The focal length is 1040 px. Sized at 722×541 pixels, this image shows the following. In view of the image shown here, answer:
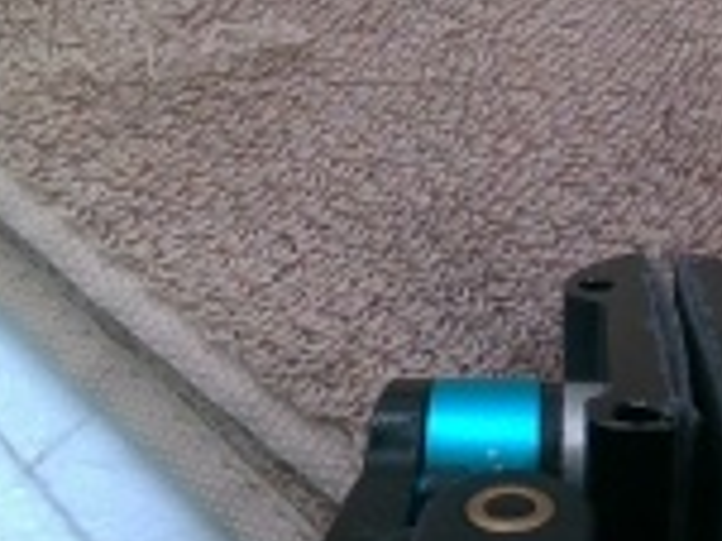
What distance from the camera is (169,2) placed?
6.04 inches

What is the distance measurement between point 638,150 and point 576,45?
19 mm

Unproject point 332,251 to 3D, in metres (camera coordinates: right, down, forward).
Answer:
(-0.003, -0.002, 0.131)

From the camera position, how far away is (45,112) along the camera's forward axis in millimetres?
148

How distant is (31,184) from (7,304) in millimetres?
17

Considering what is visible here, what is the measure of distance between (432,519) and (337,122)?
78mm

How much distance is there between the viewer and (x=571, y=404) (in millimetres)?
82

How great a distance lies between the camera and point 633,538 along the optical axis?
7.5 centimetres

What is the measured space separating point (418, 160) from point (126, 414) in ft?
0.152

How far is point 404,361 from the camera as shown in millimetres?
121

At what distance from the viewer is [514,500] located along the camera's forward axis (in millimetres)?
72

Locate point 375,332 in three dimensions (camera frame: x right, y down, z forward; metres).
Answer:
(0.002, 0.007, 0.124)

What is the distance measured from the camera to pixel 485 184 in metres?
0.131

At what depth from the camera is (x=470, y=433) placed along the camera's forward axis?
3.23 inches

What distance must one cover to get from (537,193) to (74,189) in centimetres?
5.9

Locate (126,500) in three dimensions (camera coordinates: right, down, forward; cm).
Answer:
(-2.5, 2.6, 12.1)

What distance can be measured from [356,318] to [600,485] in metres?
0.054

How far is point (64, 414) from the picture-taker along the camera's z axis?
0.127 metres
